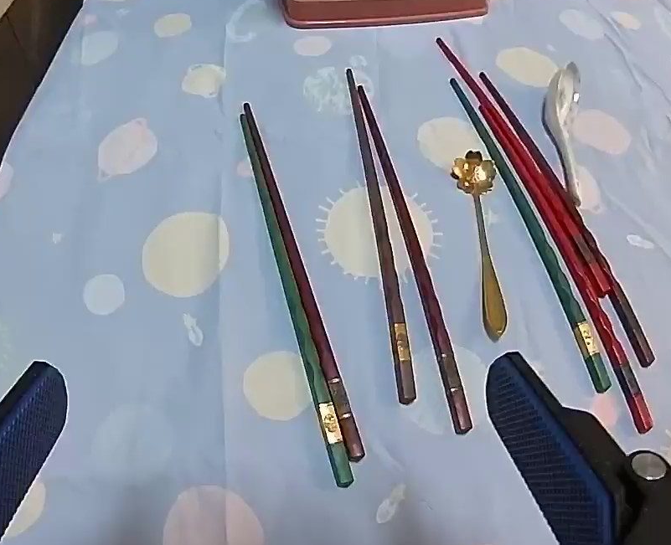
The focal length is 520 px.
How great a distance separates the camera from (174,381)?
0.240m

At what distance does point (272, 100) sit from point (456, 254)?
165mm

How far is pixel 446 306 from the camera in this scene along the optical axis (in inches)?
10.49

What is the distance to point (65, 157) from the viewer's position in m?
0.310

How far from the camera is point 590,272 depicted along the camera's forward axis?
0.903 ft

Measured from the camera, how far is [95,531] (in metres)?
0.198

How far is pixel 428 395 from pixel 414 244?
0.085 metres

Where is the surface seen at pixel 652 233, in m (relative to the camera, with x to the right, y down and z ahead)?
(0.209, -0.018, 0.292)

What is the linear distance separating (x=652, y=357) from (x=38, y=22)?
66.3cm

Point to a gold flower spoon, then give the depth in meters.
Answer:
(481, 236), 0.289 meters

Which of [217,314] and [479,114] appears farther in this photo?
[479,114]

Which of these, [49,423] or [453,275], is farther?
[453,275]

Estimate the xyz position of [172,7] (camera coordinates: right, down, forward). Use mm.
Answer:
(-143, -237, 402)

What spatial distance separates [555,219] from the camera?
0.959 ft

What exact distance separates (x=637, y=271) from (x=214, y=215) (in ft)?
0.847

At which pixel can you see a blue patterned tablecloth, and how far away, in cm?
(186,503), 21.0 cm

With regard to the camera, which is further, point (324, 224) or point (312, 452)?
point (324, 224)

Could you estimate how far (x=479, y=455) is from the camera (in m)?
0.226

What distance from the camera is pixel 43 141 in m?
0.319

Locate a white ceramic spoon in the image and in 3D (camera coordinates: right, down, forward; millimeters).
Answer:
[562,126], at (164, -98, 331)
